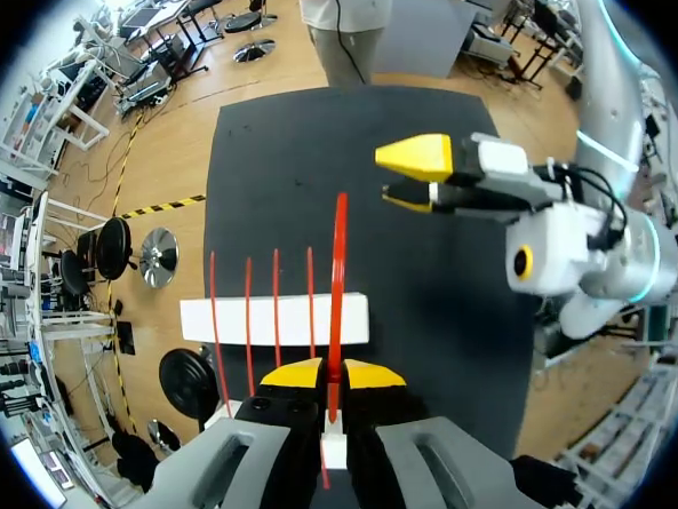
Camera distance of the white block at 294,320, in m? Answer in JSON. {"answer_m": 0.303}
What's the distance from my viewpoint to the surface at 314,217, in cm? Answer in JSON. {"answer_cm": 43.2}
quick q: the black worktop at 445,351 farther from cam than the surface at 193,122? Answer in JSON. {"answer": false}
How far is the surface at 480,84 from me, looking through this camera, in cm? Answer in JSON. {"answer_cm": 135.3}
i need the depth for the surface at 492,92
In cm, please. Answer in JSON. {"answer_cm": 134.4}
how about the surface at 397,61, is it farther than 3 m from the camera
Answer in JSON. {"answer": false}
